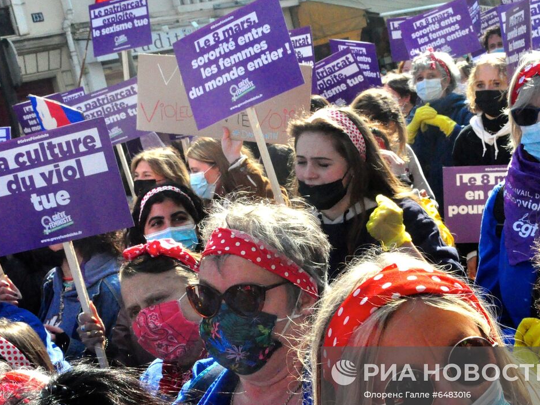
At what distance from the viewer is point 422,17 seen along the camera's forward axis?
10070 mm

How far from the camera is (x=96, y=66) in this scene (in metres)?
22.1

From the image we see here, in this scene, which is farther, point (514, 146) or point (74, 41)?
point (74, 41)

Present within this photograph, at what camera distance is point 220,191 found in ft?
17.7

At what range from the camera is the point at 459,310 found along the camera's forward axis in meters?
1.60

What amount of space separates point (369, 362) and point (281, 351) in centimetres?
86

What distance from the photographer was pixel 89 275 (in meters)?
4.62

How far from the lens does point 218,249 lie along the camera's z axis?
8.25 feet

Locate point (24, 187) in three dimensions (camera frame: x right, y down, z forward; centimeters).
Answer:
(-123, -7, 434)

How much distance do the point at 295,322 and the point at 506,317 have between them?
108 cm

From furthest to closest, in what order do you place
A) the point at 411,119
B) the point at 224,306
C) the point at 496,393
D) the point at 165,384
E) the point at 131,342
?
the point at 411,119, the point at 131,342, the point at 165,384, the point at 224,306, the point at 496,393

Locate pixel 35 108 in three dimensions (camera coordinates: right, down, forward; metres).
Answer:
(-1.87, -0.76, 6.94)

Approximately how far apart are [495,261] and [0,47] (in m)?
9.17

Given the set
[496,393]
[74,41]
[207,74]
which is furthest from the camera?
[74,41]

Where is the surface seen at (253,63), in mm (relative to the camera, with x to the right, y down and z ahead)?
(-98, -829, 5074)

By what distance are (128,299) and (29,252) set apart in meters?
2.41

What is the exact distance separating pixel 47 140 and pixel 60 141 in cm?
7

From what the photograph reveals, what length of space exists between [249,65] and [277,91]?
236 millimetres

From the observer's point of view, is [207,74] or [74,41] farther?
[74,41]

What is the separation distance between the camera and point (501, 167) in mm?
4578

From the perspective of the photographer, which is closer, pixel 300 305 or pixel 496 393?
pixel 496 393

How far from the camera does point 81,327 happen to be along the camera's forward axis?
4016 mm

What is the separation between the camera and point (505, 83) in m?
5.92
